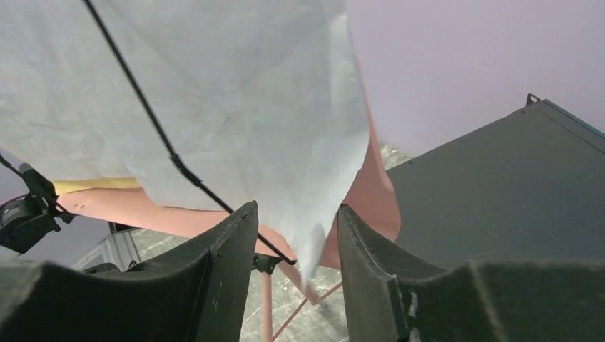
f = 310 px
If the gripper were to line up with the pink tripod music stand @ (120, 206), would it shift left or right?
From what I can see, left.
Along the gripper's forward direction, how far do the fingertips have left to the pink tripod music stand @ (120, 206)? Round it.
Close to 0.08 metres.
